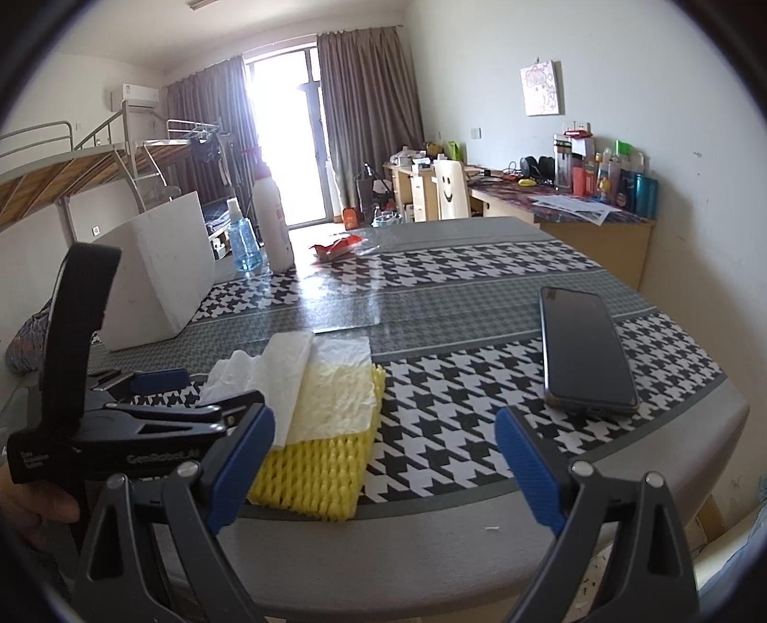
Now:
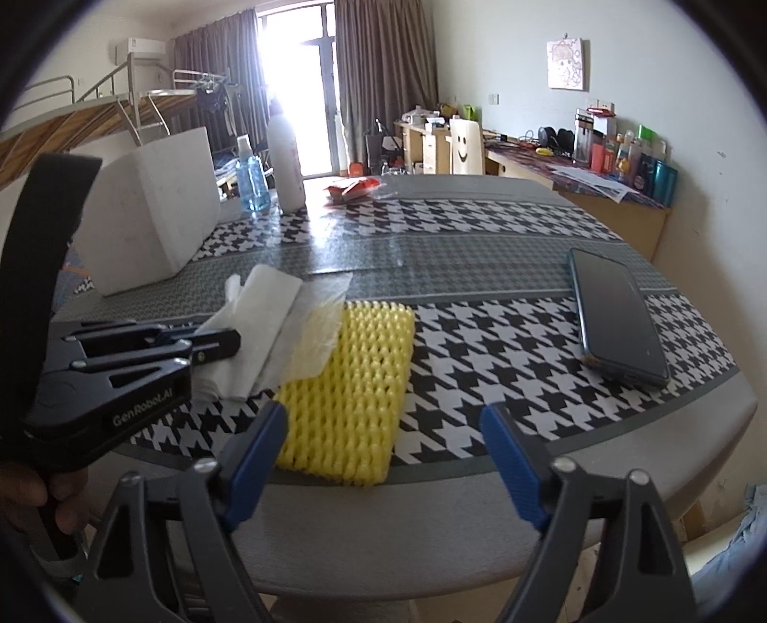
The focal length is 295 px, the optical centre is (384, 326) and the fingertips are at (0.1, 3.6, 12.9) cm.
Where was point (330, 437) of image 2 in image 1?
[309, 481]
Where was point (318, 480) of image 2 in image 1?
[300, 516]
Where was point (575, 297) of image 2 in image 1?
[542, 337]
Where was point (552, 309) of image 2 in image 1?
[518, 353]
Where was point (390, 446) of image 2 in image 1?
[358, 488]
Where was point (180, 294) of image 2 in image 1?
[181, 353]
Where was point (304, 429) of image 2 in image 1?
[288, 475]
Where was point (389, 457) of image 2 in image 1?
[356, 497]
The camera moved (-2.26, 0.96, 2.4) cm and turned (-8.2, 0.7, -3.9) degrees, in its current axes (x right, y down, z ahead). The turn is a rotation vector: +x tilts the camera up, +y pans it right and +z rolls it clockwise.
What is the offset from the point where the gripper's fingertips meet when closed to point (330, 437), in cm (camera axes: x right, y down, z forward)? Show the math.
In image 1: (309, 481)
Lens distortion: too large to triangulate
Depth by eye: about 12.1 cm
Right of the camera: about -2.3 cm
Down from the camera: about 4.9 cm
From the fingertips = (right, down, depth) - fingertips = (-2.3, 4.9, 12.1) - (0.1, 3.6, 12.9) = (-2.4, 1.3, -0.8) cm
Would the fingertips close on that exact spot? maybe
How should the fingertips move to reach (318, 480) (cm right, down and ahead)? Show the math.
In image 1: (300, 516)
Lens distortion: too large to triangulate
Depth by eye: about 11.6 cm
Right of the camera: about -2.9 cm
Down from the camera: about 6.9 cm
From the fingertips = (right, down, depth) - fingertips = (-2.9, 6.9, 11.6) - (0.1, 3.6, 12.9) = (-3.0, 3.3, -1.3) cm
Would the fingertips close on that exact spot? no
